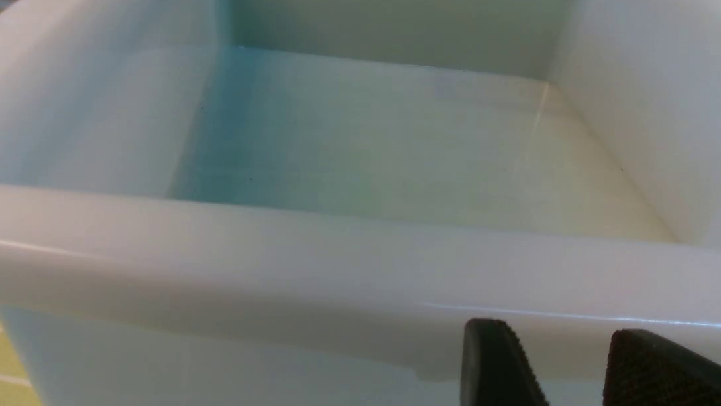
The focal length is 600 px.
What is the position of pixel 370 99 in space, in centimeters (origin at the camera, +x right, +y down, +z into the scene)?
(0.8, -9.1, 52.8)

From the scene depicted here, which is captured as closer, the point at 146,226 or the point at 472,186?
the point at 146,226

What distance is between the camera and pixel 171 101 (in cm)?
37.9

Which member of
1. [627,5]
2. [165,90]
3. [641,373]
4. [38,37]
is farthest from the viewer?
[627,5]

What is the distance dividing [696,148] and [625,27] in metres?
0.136

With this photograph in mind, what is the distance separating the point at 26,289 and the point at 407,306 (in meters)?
0.078

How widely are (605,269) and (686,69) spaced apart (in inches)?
12.95

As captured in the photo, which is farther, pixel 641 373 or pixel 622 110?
pixel 622 110

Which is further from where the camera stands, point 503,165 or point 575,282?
point 503,165

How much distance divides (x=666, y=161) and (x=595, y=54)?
0.141 metres

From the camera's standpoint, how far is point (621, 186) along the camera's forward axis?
459mm

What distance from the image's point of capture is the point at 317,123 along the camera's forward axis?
0.478m

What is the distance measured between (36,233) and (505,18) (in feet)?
1.707

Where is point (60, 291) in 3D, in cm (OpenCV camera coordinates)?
(-6.1, 1.8, 12.0)

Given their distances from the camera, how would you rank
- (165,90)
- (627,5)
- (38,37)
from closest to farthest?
(38,37)
(165,90)
(627,5)

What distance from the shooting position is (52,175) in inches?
7.95

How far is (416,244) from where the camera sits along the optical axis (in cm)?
13.4

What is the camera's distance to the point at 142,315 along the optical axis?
12.2 cm

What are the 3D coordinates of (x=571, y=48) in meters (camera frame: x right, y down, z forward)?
(0.194, -0.142, 0.562)

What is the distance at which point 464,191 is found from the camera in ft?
1.395

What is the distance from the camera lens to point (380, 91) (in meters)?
0.543

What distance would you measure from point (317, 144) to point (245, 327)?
0.335 meters

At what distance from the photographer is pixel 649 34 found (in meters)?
0.447
